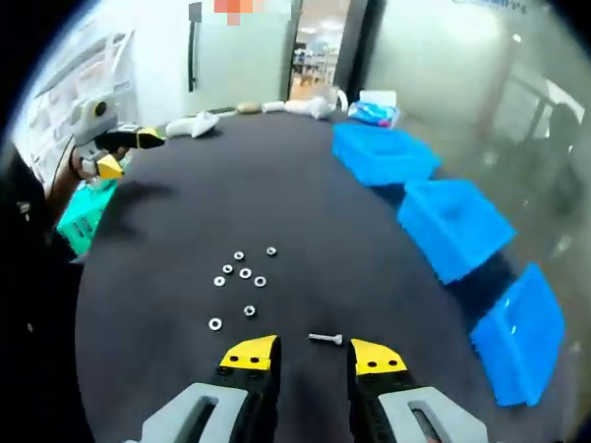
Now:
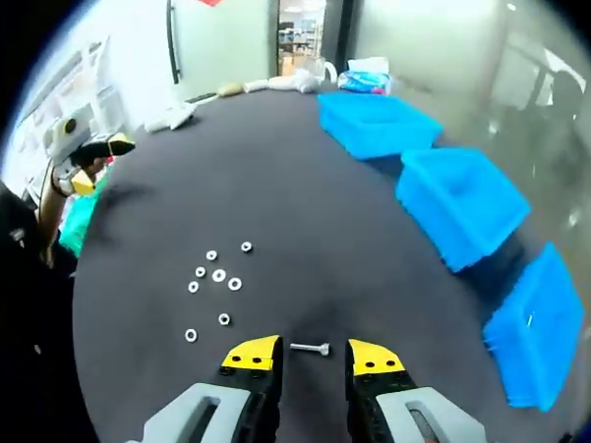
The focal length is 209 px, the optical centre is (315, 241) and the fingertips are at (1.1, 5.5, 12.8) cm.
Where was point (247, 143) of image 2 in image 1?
[267, 161]
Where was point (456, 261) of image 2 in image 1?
[446, 276]
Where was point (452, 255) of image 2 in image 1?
[443, 270]
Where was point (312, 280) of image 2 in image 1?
[326, 283]
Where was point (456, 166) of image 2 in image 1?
[451, 196]
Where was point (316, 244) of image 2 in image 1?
[329, 254]
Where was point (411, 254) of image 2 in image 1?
[408, 269]
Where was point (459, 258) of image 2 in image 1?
[449, 273]
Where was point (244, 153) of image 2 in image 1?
[265, 170]
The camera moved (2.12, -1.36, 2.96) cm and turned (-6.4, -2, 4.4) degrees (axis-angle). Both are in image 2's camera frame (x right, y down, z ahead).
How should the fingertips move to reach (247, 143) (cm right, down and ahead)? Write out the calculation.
Same point in image 1: (267, 161)
Lens distortion: too large to triangulate
Estimated depth: about 25.6 cm
Right of the camera: about -9.5 cm
Down from the camera: about -13.6 cm
Offset = (right, down, depth) - fingertips = (-9.5, -13.6, 25.6) - (1.1, 5.5, 12.8) = (-10.6, -19.1, 12.8) cm
Between the fingers? no
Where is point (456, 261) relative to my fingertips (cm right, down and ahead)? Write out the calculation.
Same point in image 1: (446, 276)
Lens distortion: large, but it has little effect on this depth
With the camera's turn undone = (446, 276) rotated by (6.4, 2, -4.4) degrees = (456, 242)
Shift in y = 242 - 261 = -19 px
Pixels from centre = 242 - 241 = 1 px
Depth = (focal length * move down - pixels from centre * move ahead) / shift = (209 * (-1.36) - 1 * 2.96) / (-19) = (-284.24 - 2.96) / (-19) = -287.2 / (-19) = 15.1 cm
Right of the camera: about 12.3 cm
Down from the camera: about 1.7 cm
Offset = (right, down, depth) - fingertips = (12.3, 1.7, 15.1) - (1.1, 5.5, 12.8) = (11.2, -3.8, 2.3) cm
Between the fingers? no
